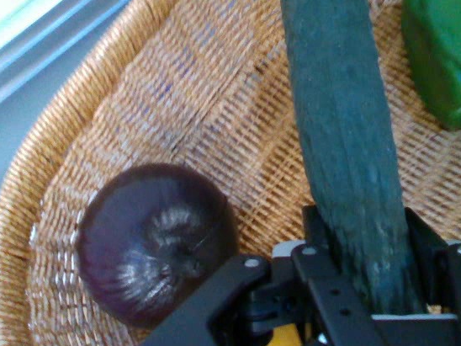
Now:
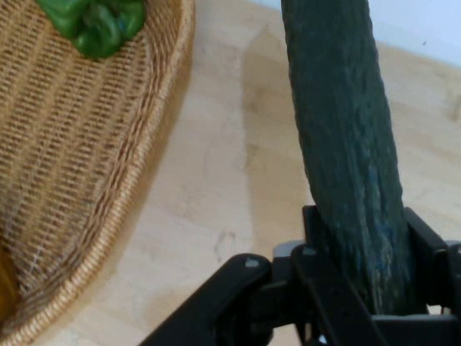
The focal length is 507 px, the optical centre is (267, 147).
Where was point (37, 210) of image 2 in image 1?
hidden
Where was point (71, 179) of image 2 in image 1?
hidden
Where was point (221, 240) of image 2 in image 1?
out of view
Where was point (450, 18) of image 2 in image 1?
out of view
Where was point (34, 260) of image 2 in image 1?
out of view
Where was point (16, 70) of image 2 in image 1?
hidden
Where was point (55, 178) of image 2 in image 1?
hidden
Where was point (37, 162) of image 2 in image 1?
hidden
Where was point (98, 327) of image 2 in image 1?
out of view
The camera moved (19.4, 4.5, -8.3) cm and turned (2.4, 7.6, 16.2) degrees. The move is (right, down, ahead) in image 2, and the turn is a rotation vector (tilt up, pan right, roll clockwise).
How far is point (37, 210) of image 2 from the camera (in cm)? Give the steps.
In image 1: hidden, so can't triangulate
Depth by eye ≈ 36.4 cm
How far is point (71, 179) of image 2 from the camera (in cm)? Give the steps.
In image 1: hidden, so can't triangulate
Depth by eye ≈ 37.0 cm
